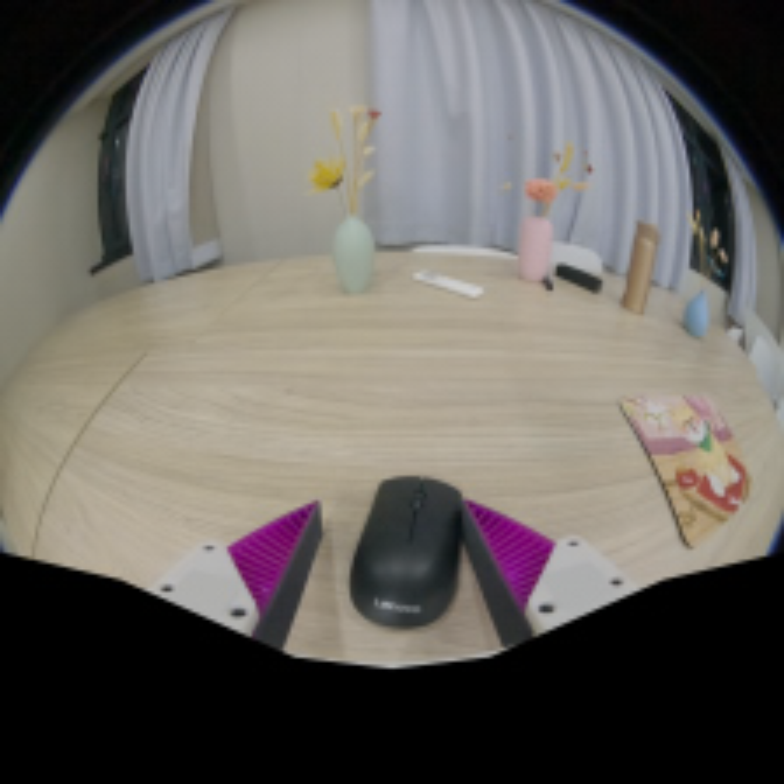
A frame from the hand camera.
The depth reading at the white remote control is 0.505 metres.
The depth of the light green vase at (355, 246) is 0.449 metres.
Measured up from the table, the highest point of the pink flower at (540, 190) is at 0.229 metres.
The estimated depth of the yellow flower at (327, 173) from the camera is 0.370 metres.
